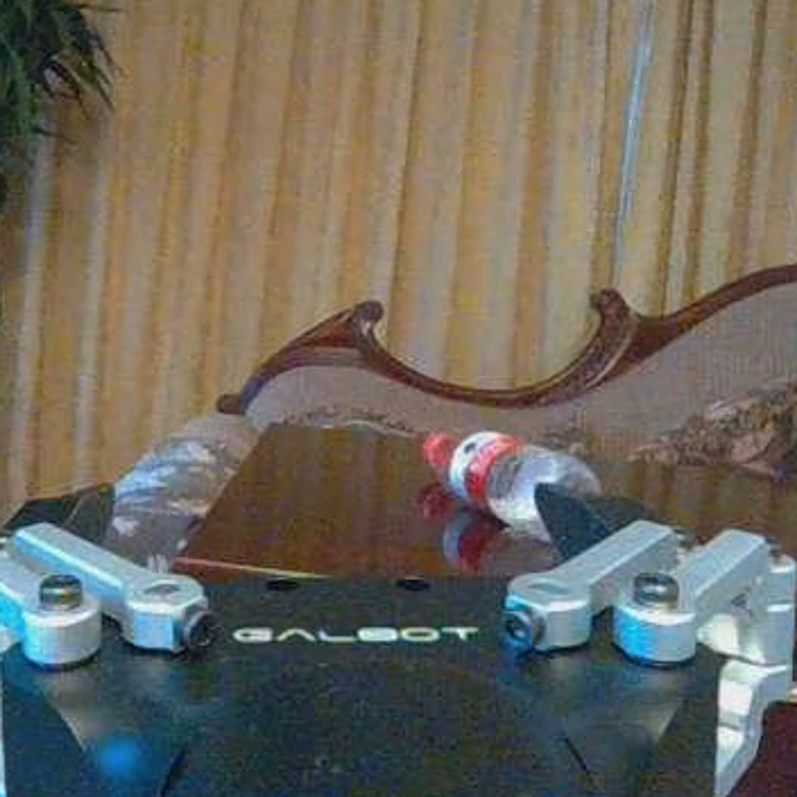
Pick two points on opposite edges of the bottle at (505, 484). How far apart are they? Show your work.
Real span ≈ 5.9 cm
Opposite edges: (496, 516), (519, 440)
Apparent span = √((519 − 496)² + (516 − 440)²) = 79 px
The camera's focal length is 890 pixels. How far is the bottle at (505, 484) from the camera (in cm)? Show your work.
Depth = focal length × real span ÷ apparent span = 890 × 5.9 ÷ 79 = 66.5 cm
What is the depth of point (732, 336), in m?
2.005
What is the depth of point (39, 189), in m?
2.696
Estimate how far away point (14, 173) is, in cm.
266.0
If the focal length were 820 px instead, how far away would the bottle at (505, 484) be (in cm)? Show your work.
Depth = focal length × real span ÷ apparent span = 820 × 5.9 ÷ 79 = 61.2 cm
